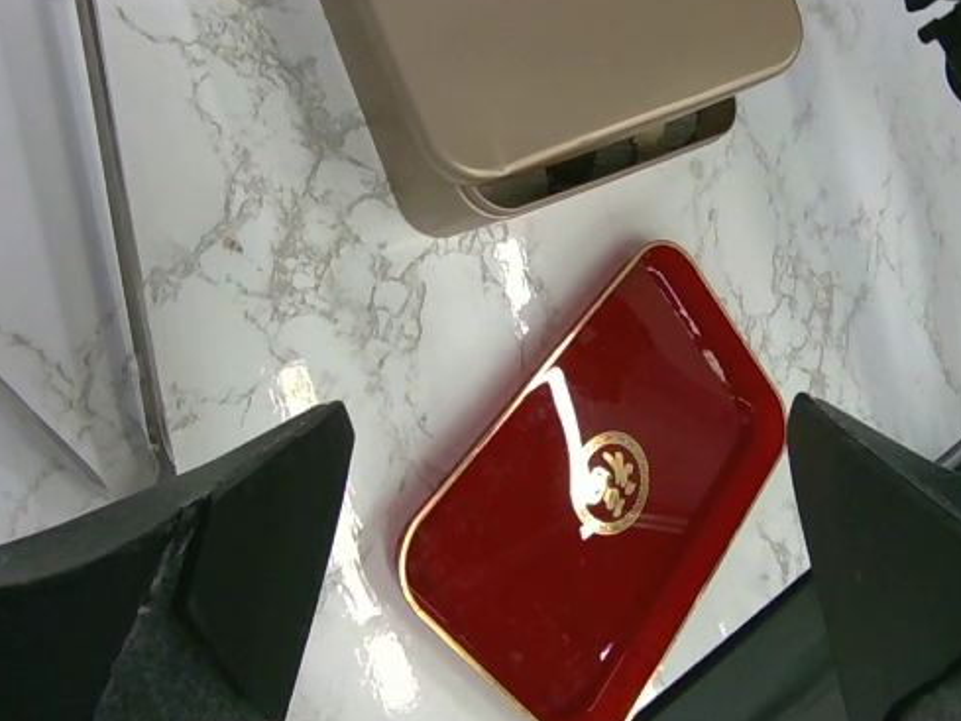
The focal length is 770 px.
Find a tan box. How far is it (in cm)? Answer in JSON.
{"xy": [551, 14], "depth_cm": 30.7}
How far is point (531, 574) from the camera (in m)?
0.383
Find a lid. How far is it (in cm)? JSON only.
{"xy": [559, 558], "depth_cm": 39.5}
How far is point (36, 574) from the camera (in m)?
0.068
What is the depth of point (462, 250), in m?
0.374
